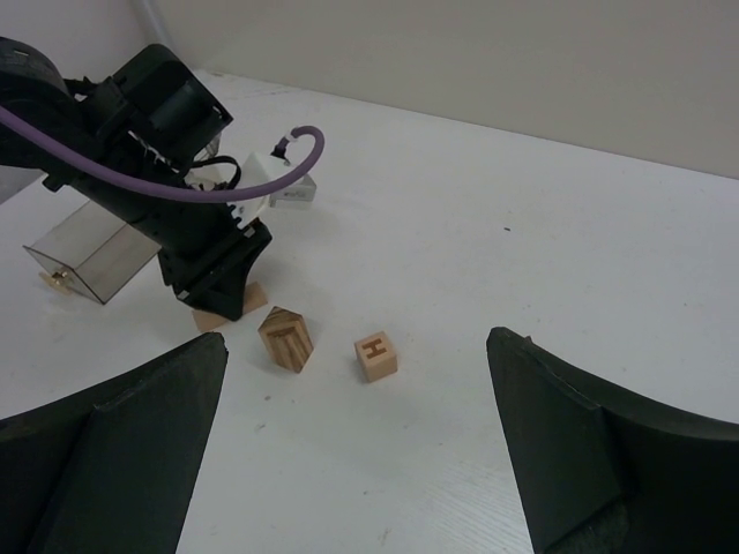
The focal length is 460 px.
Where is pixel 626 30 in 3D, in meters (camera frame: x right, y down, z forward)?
(0.275, -0.270, 0.488)

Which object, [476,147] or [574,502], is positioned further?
[476,147]

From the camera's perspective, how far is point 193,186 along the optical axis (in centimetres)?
37.5

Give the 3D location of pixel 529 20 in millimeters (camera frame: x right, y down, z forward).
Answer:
(184, -303, 526)

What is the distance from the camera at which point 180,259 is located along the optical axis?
38.8cm

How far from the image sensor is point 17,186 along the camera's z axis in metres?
0.730

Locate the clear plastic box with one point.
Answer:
(92, 248)

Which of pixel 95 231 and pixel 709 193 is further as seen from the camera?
pixel 709 193

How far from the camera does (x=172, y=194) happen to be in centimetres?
30.0

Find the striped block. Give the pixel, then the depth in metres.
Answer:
(285, 338), 0.394 metres

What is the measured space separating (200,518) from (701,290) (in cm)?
50.7

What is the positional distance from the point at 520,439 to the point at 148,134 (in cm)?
30.8

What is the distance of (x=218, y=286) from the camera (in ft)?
1.361

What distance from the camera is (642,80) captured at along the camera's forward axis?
1.692 feet

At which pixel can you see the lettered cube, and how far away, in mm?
[374, 356], 403 mm

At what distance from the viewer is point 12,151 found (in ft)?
0.870

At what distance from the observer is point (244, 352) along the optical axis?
0.452m

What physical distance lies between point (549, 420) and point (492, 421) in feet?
1.011

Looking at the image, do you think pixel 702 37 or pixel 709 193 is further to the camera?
pixel 709 193

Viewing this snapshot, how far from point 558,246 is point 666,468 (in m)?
0.480
